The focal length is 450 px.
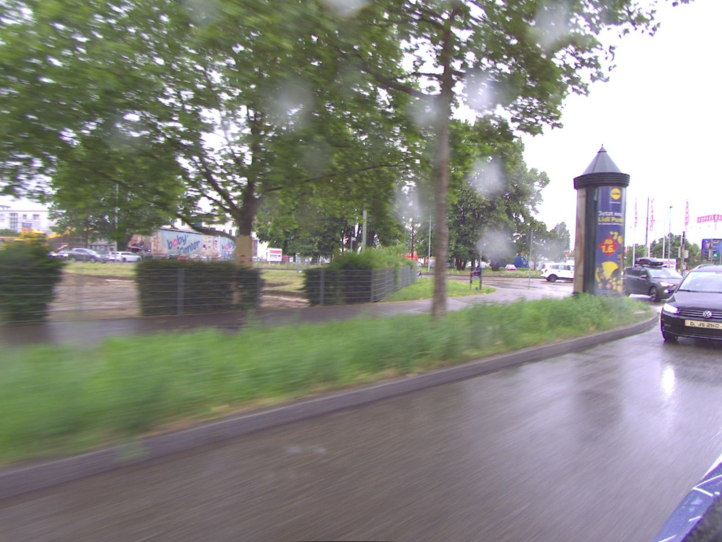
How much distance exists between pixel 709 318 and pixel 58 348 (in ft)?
38.3

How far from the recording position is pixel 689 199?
6448cm

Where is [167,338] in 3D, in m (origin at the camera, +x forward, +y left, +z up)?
(7.69, 3.36, -1.12)

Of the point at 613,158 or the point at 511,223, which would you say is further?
the point at 511,223

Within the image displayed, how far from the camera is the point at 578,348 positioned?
8852mm

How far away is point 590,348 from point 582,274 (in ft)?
23.4

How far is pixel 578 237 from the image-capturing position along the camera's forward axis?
15534 millimetres

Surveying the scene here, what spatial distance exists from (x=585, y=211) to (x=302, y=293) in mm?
10181

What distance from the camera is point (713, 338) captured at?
9.02 metres

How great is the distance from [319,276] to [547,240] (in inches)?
2831

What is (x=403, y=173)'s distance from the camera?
16.2 metres

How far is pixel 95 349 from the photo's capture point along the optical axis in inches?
279

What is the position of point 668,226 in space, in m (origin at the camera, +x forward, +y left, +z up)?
(70.57, -47.37, 6.58)

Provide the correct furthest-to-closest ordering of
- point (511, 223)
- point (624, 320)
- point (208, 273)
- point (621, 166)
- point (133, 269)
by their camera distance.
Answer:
point (511, 223) > point (621, 166) > point (208, 273) > point (133, 269) > point (624, 320)

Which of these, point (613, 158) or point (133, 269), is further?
point (613, 158)

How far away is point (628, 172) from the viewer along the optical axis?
14600 millimetres

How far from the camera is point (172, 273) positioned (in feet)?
41.3

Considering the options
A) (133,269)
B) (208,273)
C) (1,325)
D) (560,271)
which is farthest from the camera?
(560,271)

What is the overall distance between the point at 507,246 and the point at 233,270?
191ft

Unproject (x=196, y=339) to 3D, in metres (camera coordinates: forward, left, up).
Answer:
(8.06, 2.99, -1.20)

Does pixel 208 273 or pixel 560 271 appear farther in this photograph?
pixel 560 271

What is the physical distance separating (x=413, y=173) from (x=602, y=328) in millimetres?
8365

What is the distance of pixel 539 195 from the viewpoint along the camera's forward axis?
225 feet
